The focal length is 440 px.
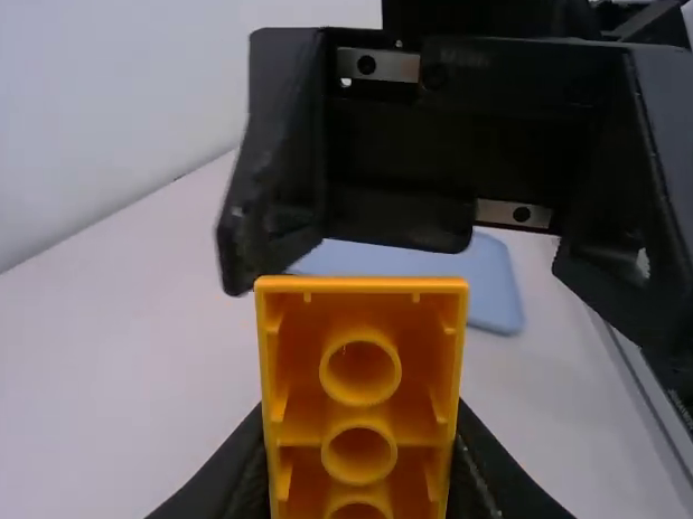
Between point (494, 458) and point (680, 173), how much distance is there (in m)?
0.064

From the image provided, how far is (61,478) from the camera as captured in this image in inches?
11.24

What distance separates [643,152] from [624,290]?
0.029 metres

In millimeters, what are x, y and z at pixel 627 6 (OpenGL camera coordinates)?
(149, 135, -227)

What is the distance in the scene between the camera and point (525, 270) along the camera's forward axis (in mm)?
695

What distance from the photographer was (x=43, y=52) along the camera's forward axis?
0.453 meters

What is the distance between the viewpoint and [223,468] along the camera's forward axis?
0.209 ft

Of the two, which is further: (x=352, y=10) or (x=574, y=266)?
(x=352, y=10)

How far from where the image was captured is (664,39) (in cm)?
20.1

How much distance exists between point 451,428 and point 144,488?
0.292 meters

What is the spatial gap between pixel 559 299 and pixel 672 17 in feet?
1.606

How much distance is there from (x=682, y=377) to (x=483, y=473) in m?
0.483

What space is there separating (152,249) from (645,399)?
1.921ft

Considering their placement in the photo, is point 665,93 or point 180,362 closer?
point 665,93

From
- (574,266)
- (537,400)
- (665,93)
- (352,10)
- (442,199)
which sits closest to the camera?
(665,93)

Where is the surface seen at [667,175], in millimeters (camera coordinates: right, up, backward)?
(61, 16, -81)

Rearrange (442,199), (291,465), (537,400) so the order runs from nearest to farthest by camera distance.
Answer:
(291,465), (442,199), (537,400)

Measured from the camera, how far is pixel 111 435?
31.8cm

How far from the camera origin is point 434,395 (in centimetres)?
7.1

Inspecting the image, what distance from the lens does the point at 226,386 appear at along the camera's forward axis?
377 mm

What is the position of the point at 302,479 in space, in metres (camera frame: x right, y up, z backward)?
(-0.008, -0.038, -0.075)

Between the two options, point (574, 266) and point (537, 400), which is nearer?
point (574, 266)

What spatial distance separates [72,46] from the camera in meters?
0.484
